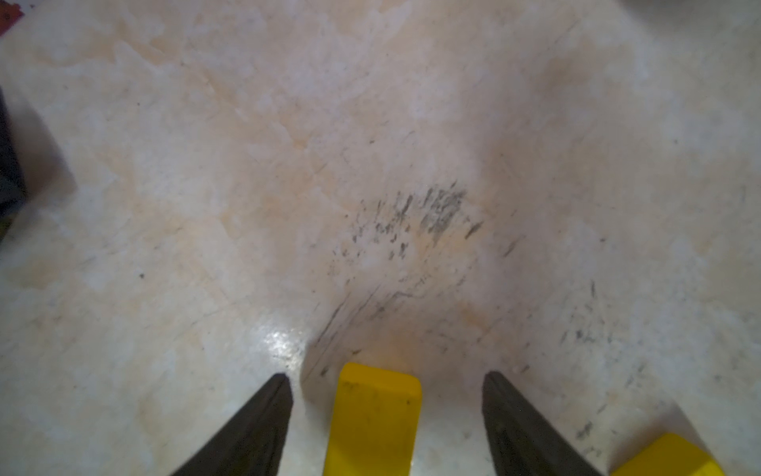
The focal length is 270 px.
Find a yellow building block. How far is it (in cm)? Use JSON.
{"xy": [379, 397], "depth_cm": 9.2}
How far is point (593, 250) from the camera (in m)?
0.11
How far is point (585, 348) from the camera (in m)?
0.10
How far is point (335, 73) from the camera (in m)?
0.12
